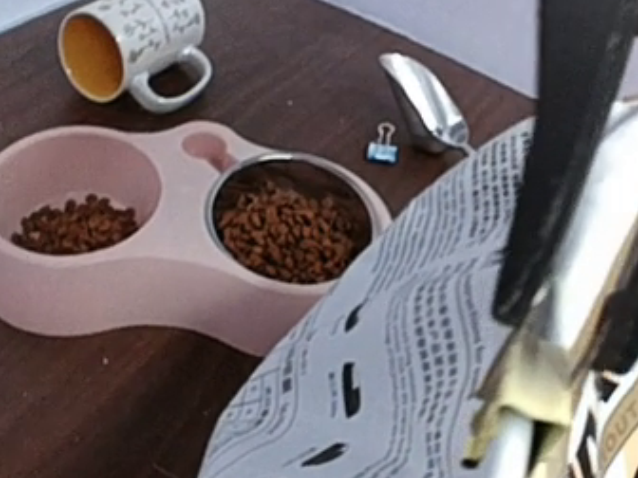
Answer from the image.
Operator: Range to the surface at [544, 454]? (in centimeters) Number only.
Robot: 9.3
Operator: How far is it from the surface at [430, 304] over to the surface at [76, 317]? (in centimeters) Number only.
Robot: 26.3
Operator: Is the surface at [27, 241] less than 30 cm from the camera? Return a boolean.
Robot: false
